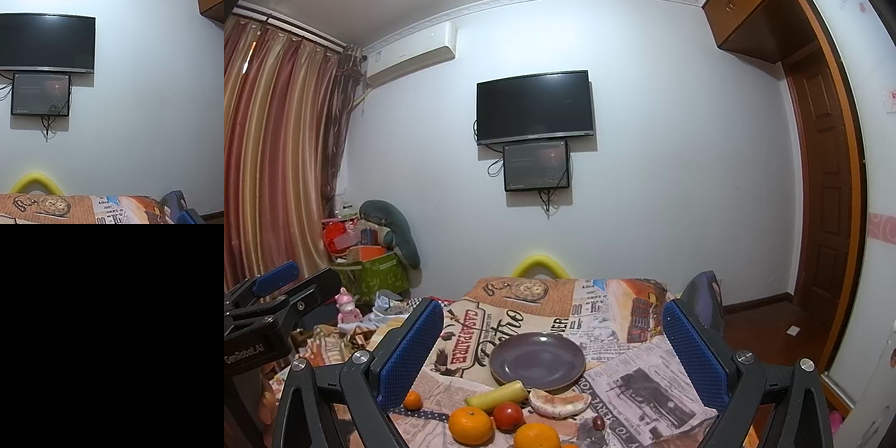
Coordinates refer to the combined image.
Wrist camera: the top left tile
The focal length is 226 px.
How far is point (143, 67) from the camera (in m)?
1.629
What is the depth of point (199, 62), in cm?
171.9
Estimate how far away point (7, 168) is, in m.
1.531
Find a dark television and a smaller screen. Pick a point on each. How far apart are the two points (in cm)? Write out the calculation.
Dark television: pixel (43, 43), depth ~ 141.1 cm
Smaller screen: pixel (41, 94), depth ~ 144.3 cm
Difference in the image plane ~ 36.2 cm
Depth difference = 144.3 - 141.1 = 3.2 cm
Distance = sqrt(difference in the image plane**2 + depth difference**2) = sqrt(36.2**2 + 3.2**2) = 36.3 cm
